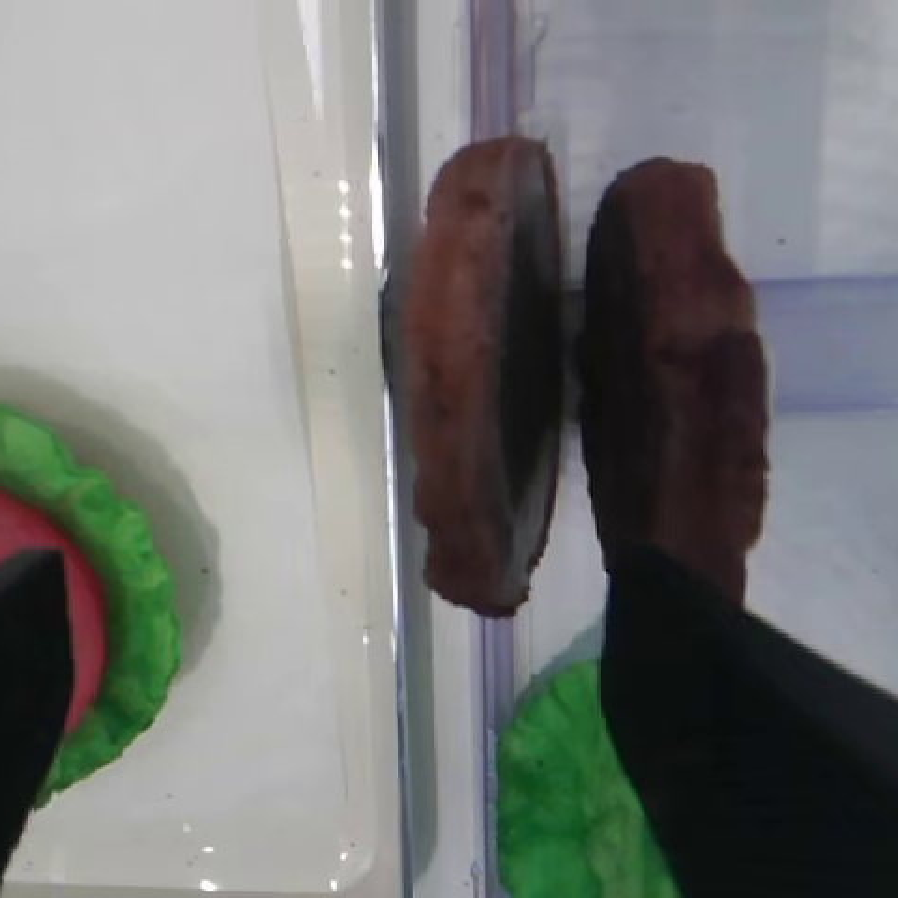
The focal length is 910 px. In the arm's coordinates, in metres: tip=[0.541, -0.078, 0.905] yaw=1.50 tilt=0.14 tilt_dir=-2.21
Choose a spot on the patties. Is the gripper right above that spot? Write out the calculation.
Patties: at (483, 395)
Going straight down, the gripper lands at: (386, 381)
Gap right in the image: about 0.020 m
Gap up in the image: about 0.021 m
Image right, in the arm's axes = (cos(yaw), sin(yaw)) = (cos(1.50), sin(1.50)) = (0.071, 0.997)
Image up, in the arm's axes = (-sin(yaw), cos(yaw)) = (-0.997, 0.071)
Move = gap right * image right + gap up * image up = 0.020 * (0.071, 0.997) + 0.021 * (-0.997, 0.071) = (-0.020, 0.021) m
Target = tip + move = (0.541, -0.078) + (-0.020, 0.021) = (0.521, -0.057) m
Length of the move = sqrt((-0.020)^2 + 0.021^2) = 0.029 m
Lined up (within 0.02 m)? 0.029 >= 0.02, so no
